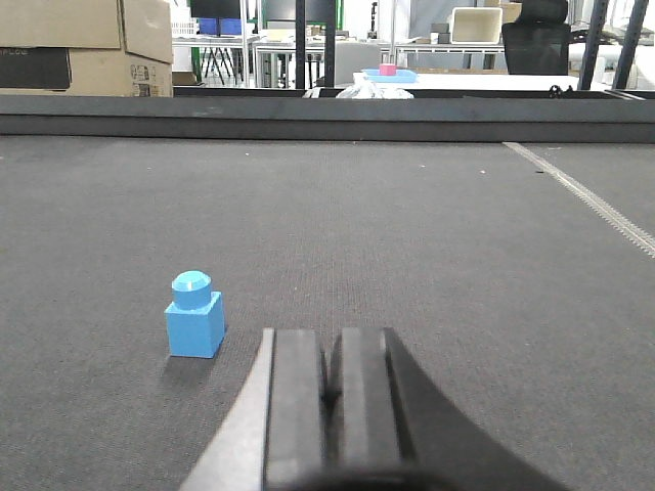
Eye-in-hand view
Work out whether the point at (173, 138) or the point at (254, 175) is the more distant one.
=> The point at (173, 138)
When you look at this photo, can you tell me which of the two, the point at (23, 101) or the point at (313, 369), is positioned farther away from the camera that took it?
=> The point at (23, 101)
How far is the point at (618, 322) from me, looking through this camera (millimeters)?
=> About 415 millimeters
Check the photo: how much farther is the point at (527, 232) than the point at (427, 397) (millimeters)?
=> About 501 millimeters
